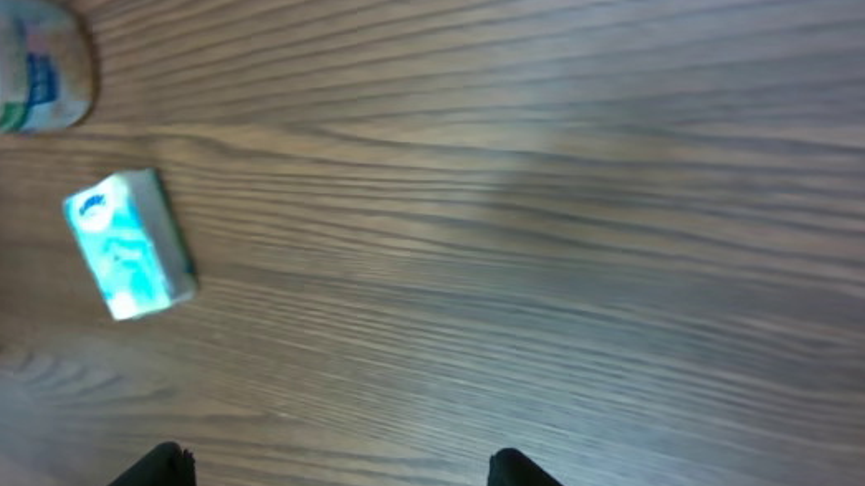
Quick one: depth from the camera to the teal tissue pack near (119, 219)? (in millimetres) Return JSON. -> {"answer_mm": 277}
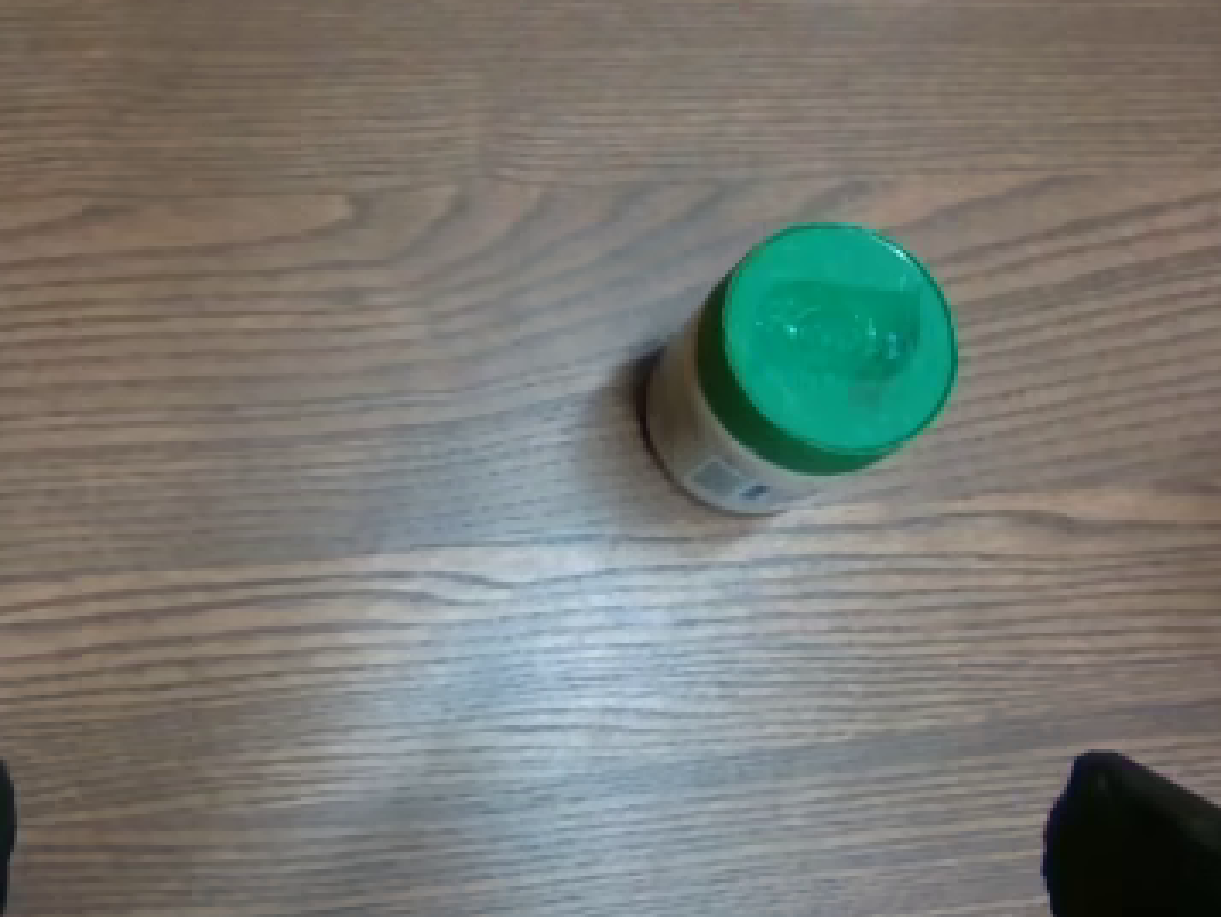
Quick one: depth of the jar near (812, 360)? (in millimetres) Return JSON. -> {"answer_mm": 287}
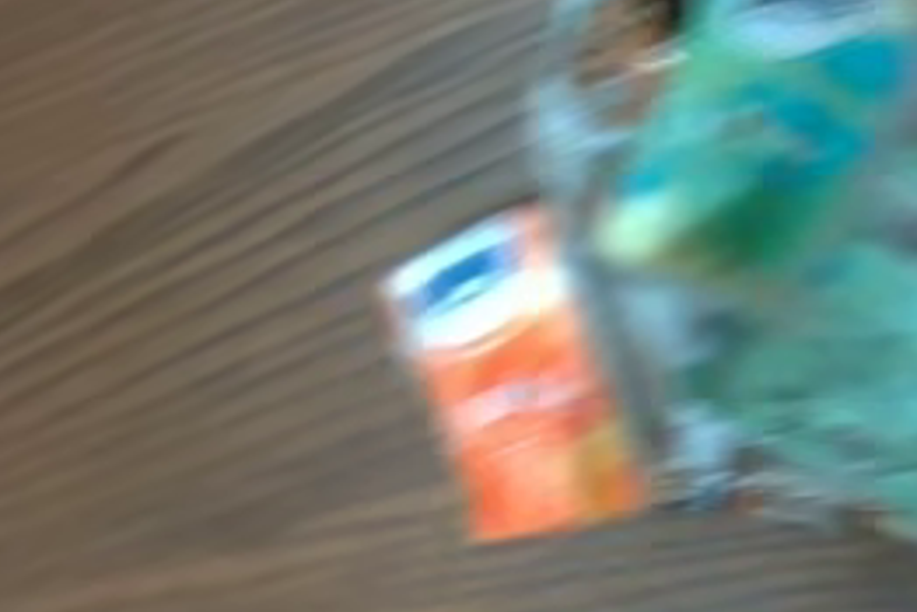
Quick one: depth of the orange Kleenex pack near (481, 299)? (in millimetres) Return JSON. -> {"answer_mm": 265}
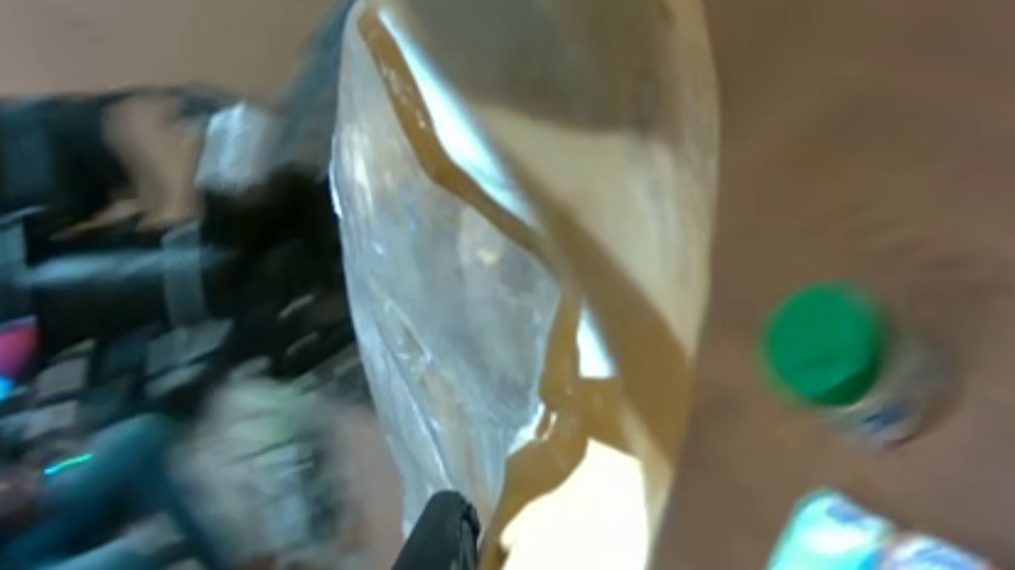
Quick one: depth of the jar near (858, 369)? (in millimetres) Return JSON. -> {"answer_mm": 397}
